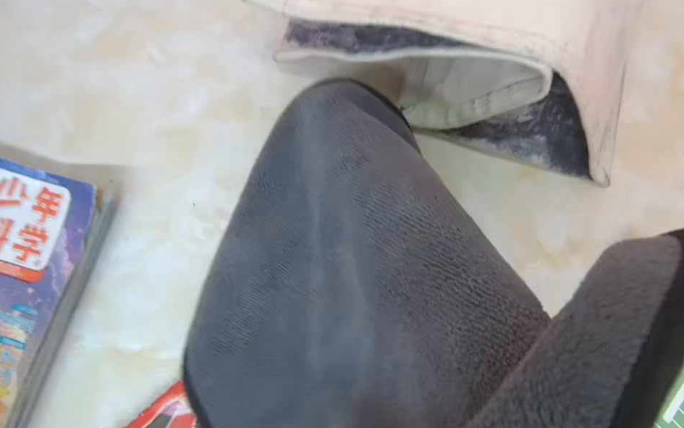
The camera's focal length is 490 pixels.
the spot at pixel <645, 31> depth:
36.3 cm
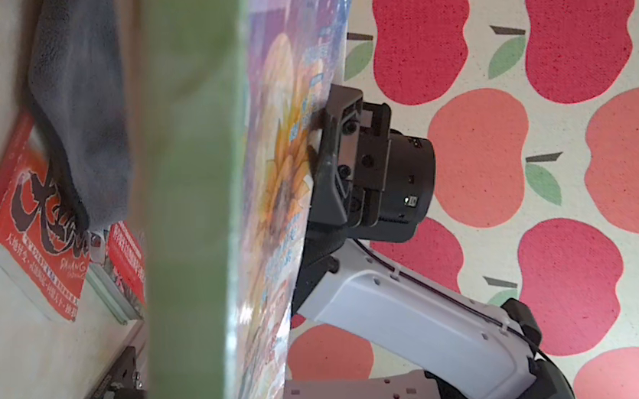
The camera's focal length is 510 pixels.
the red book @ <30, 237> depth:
33.9 cm
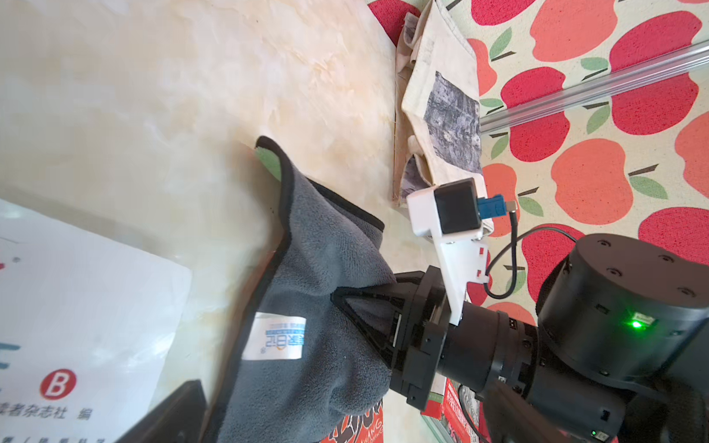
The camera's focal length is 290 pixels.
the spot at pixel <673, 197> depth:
58.4 cm
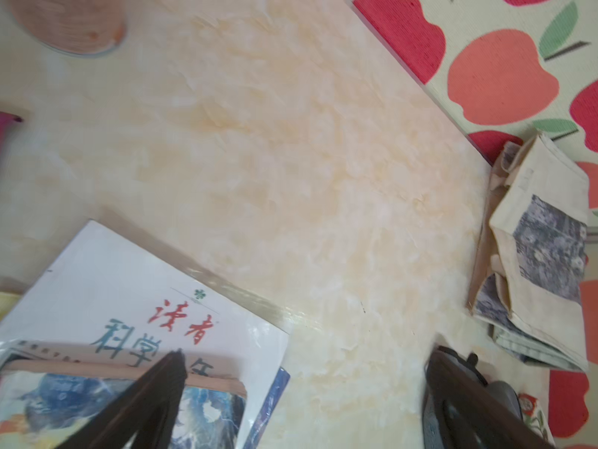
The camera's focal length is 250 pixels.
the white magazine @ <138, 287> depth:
19.3 cm
